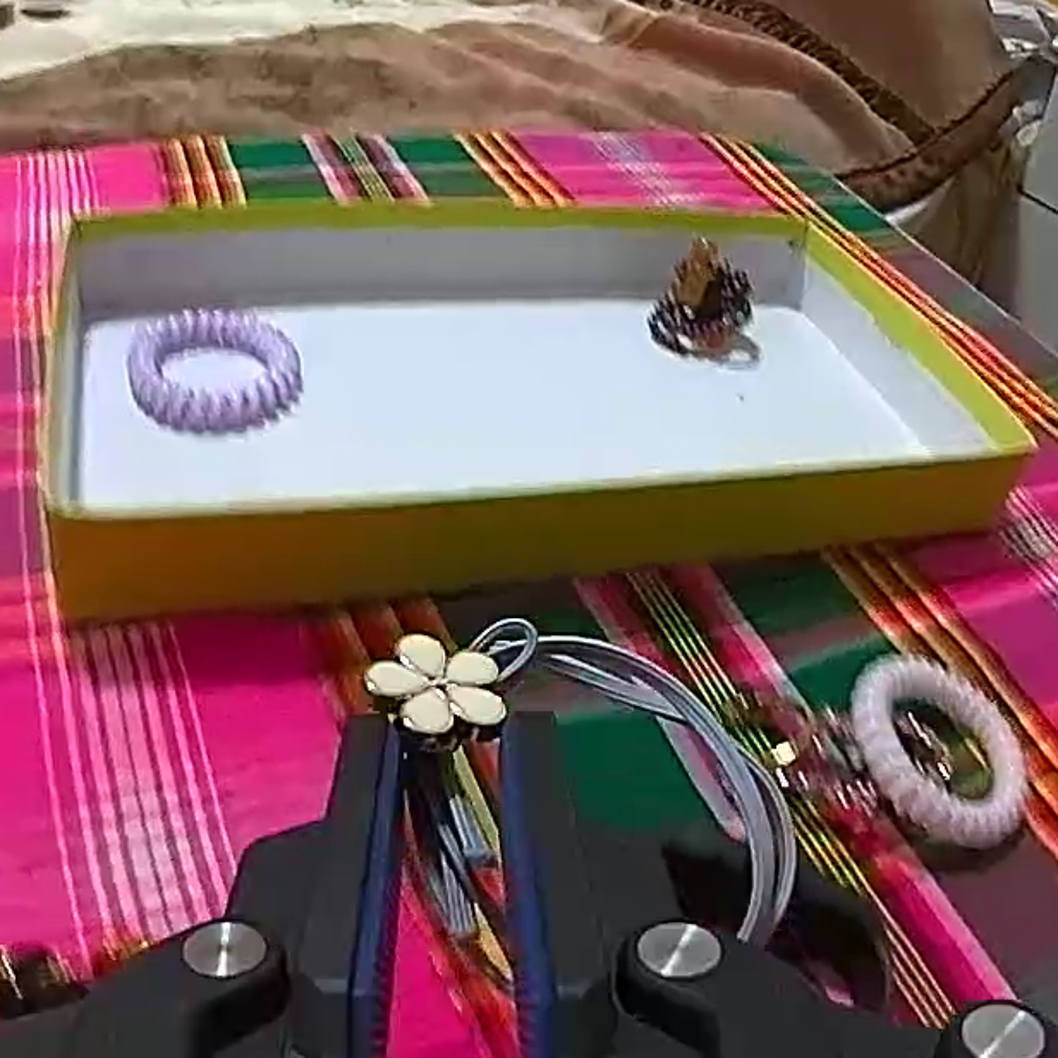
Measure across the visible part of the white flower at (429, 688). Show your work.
Real size ~ 1.7 cm
Endpoints: (368, 671), (506, 710)
Size in the image = sqrt((506 - 368)**2 + (710 - 671)**2) = 143 px
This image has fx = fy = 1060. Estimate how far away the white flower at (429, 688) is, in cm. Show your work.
Distance = focal length * real size / size in the image = 1060 * 1.7 / 143 = 12.6 cm
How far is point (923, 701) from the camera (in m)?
0.240
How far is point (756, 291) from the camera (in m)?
0.402
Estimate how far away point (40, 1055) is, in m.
0.066
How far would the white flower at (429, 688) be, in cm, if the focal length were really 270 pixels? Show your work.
Distance = focal length * real size / size in the image = 270 * 1.7 / 143 = 3.2 cm
